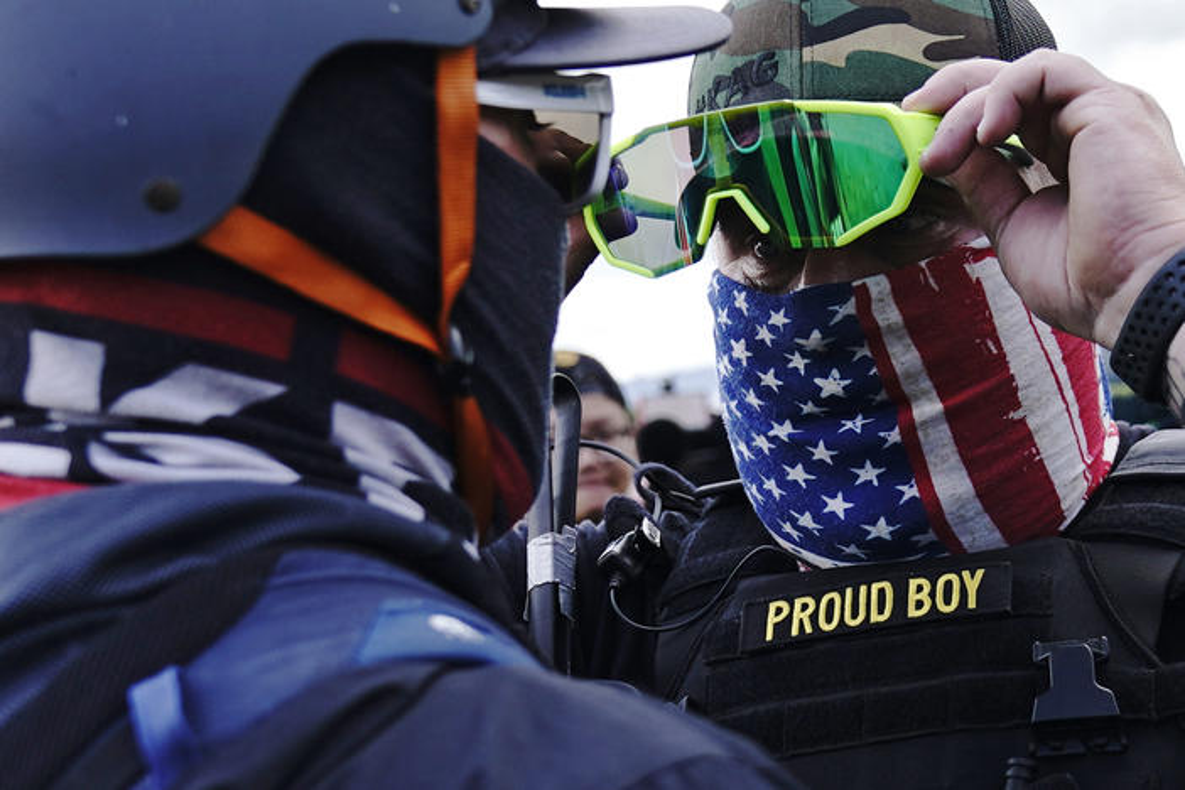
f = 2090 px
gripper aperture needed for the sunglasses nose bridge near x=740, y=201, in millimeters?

Maybe 26 millimeters.

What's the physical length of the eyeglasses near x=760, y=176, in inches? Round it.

It measures roughly 6 inches.

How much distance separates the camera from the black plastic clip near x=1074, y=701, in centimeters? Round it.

That's 88 centimeters.

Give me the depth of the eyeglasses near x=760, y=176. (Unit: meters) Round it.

Looks like 0.97 meters.

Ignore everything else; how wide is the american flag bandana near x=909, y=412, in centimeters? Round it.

Probably around 18 centimeters.

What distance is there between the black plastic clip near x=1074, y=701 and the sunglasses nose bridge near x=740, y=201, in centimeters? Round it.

Looks like 27 centimeters.

